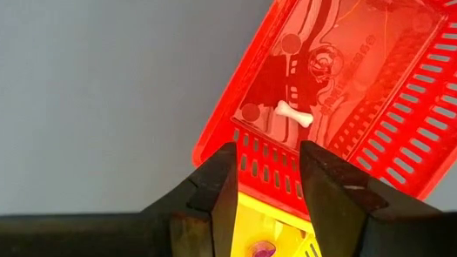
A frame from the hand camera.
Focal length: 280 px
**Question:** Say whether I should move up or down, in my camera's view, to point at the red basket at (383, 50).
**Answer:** up

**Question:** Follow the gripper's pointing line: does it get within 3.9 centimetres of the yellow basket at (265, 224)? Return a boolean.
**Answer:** false

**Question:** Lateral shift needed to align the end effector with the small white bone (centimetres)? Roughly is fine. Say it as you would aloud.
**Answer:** two centimetres right

